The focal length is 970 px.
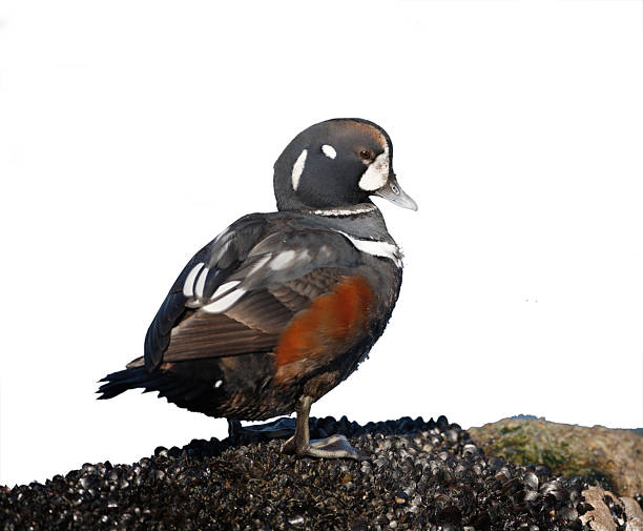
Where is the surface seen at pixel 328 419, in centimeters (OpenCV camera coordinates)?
(5, 111, 704)

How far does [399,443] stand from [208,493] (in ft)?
5.51

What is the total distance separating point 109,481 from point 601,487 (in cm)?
349

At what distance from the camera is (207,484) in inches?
220

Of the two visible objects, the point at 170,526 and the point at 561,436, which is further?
the point at 561,436

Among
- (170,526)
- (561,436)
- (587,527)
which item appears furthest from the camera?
(561,436)

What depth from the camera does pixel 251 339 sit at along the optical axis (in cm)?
528

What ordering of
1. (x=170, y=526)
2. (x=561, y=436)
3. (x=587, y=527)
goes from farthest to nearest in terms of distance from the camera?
(x=561, y=436), (x=587, y=527), (x=170, y=526)

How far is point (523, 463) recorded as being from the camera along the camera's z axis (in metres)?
7.07

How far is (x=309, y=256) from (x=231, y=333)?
25.5 inches

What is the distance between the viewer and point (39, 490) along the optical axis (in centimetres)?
547

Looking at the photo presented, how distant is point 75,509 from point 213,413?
3.08 feet

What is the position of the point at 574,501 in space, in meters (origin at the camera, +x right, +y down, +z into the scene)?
(1.60, 1.49, 6.17)

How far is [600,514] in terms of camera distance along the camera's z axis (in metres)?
6.21

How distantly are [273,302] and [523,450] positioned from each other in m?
2.76

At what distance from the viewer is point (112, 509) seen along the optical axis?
521 centimetres

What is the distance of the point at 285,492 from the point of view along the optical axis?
554cm

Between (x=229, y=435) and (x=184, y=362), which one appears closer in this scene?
(x=184, y=362)

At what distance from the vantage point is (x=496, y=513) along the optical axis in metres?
5.71

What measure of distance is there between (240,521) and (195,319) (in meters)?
1.12

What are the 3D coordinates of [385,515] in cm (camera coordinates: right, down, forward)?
(36, 140, 546)

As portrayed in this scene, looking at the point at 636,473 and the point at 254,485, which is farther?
the point at 636,473

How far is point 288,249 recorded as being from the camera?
5.54 m
